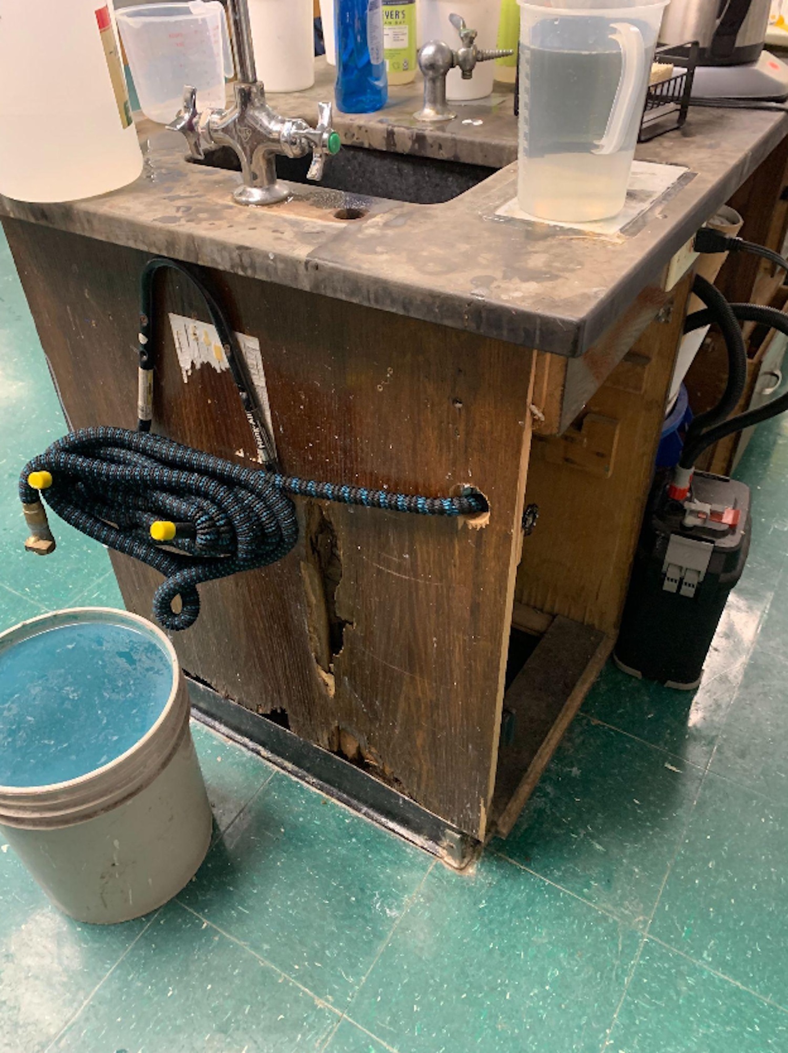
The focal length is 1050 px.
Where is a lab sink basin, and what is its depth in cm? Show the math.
Position in the image: (375, 174)
Endpoints: (195, 161), (491, 174)
Size in the image = √((491 − 195)² + (174 − 161)²) = 296 px
Physical size ≈ 42.0 cm
Distance = focal length × physical size / size in the image = 1050 × 42.0 / 296 = 149.0 cm
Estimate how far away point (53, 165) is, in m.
1.20
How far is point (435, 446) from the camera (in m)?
1.17
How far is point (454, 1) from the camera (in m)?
1.46
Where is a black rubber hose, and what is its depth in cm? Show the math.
Position in the image: (223, 338)
Endpoints: (145, 265), (276, 466)
Size in the image = √((276 − 145)² + (466 − 265)²) = 240 px
Physical size ≈ 28.6 cm
Distance = focal length × physical size / size in the image = 1050 × 28.6 / 240 = 125.1 cm
